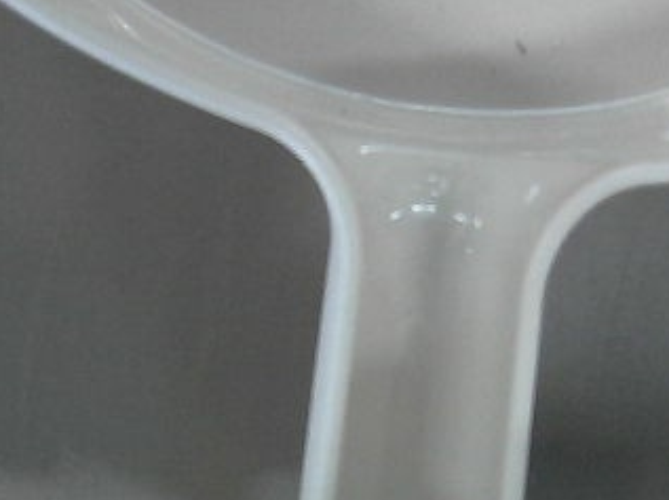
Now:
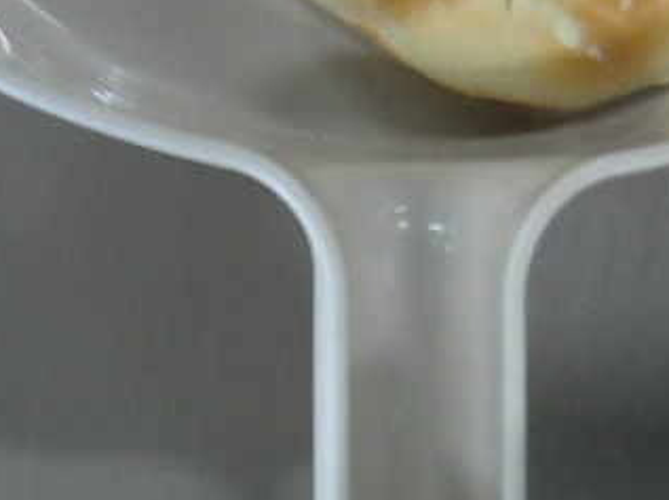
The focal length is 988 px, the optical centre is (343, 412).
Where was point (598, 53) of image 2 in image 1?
moved
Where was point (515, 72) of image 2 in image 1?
moved
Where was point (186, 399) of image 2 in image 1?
[194, 305]
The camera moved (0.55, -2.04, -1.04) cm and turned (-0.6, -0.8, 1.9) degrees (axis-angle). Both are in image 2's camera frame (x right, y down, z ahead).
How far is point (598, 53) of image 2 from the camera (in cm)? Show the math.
Match in image 1: it moved, so can't triangulate
Depth by eye ~ 16.7 cm
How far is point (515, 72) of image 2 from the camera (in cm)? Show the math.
Match in image 1: it moved, so can't triangulate
Depth by eye ~ 17.1 cm
